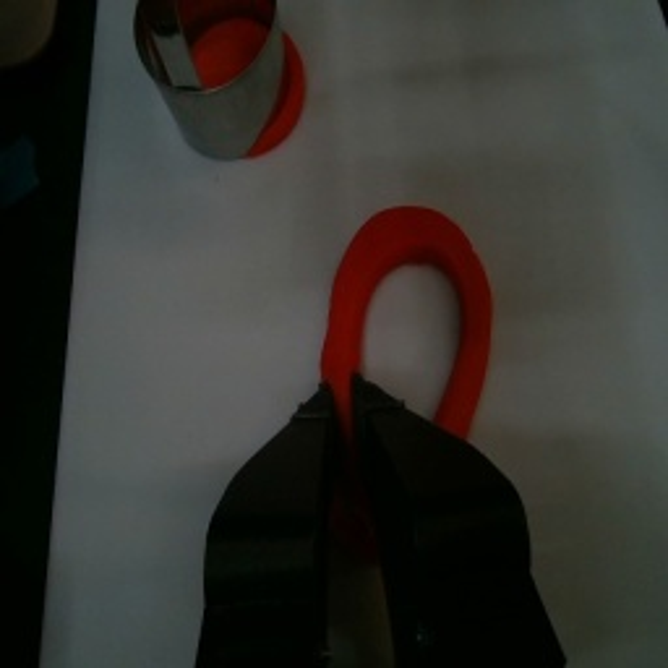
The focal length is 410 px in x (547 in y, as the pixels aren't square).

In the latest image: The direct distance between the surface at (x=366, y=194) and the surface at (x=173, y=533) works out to 116 mm.
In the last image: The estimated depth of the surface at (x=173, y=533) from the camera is 137 mm.
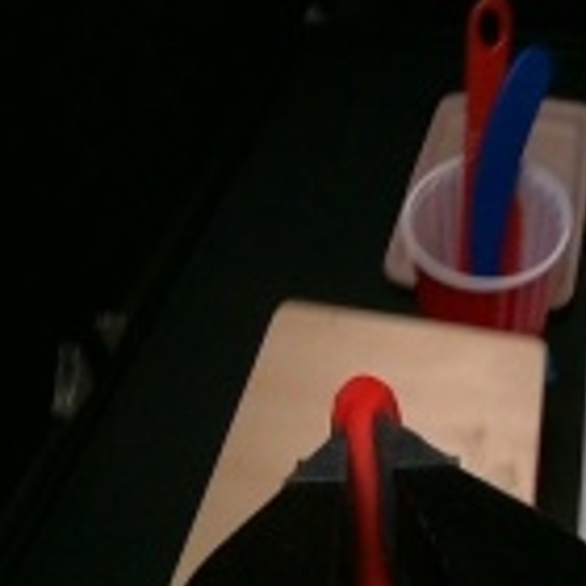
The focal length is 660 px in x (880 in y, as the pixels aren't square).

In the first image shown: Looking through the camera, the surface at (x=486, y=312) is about 136 mm away.
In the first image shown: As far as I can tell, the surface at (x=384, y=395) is 128 mm from the camera.
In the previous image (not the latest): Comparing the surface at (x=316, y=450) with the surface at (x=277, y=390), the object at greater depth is the surface at (x=277, y=390).
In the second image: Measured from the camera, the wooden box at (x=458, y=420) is 312 mm away.
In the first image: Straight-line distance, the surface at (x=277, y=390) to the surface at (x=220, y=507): 71 mm.
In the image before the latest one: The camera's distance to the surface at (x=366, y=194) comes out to 161 mm.
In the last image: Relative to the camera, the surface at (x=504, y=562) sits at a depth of 80 mm.
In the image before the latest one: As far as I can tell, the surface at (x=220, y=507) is 76 mm from the camera.
